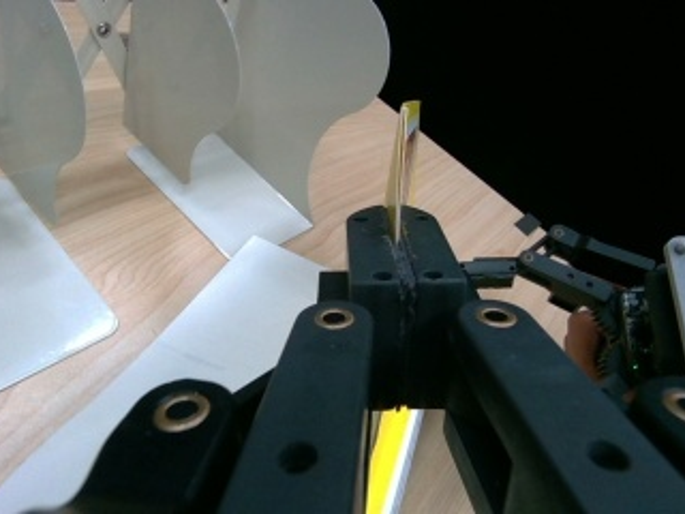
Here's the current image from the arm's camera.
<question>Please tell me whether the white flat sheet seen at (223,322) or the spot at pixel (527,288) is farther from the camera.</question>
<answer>The spot at pixel (527,288)</answer>
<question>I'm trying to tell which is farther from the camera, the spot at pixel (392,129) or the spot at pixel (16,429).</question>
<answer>The spot at pixel (392,129)</answer>
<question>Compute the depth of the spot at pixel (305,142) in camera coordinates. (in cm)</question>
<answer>36.1 cm</answer>
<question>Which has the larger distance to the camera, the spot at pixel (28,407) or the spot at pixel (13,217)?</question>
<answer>The spot at pixel (13,217)</answer>
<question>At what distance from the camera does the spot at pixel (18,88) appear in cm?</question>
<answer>22.4 cm</answer>
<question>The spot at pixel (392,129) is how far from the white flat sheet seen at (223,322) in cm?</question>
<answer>37.6 cm</answer>
